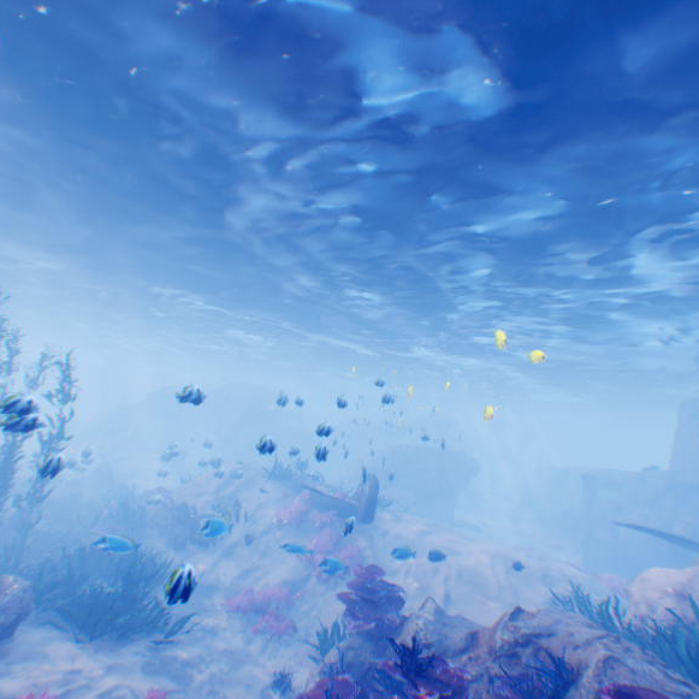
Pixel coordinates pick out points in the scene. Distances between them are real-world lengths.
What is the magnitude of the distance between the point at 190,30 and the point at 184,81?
4.26 feet

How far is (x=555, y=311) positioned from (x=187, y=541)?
63.5 feet

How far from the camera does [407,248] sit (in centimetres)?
1417

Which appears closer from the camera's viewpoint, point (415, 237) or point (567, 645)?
point (567, 645)

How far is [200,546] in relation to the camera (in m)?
16.1

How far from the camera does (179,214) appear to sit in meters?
14.1

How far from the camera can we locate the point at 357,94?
797cm

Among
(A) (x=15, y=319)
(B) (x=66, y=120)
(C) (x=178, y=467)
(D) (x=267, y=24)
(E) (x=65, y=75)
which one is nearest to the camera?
(D) (x=267, y=24)

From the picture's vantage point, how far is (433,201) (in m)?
11.2

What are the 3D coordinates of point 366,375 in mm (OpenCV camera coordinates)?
(2027, 3023, 45172)

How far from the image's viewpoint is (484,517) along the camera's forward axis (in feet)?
118

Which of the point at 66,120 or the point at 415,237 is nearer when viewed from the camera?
the point at 66,120

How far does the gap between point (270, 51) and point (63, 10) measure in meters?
3.87

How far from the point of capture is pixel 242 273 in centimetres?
1891

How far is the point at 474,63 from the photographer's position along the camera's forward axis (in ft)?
22.8

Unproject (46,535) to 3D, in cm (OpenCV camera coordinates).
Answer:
(-1174, 720, 1552)

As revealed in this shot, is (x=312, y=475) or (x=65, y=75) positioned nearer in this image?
(x=65, y=75)

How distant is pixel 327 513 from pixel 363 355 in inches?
716

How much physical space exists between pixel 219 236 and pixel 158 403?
3172 cm

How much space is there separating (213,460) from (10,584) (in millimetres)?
11686

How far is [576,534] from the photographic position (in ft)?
93.6

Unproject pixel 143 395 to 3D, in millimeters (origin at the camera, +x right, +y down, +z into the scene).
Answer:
(-21684, 4752, 41442)

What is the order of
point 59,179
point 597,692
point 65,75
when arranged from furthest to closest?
point 59,179 → point 65,75 → point 597,692
